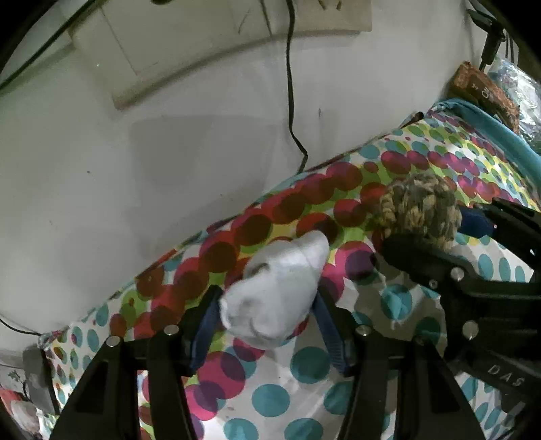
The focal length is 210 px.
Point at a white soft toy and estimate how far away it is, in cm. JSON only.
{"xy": [262, 307], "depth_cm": 9.1}
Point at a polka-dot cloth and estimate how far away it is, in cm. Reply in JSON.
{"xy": [247, 393], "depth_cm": 10.3}
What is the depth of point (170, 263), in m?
0.158
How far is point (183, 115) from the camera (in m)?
0.090
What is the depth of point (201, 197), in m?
0.141
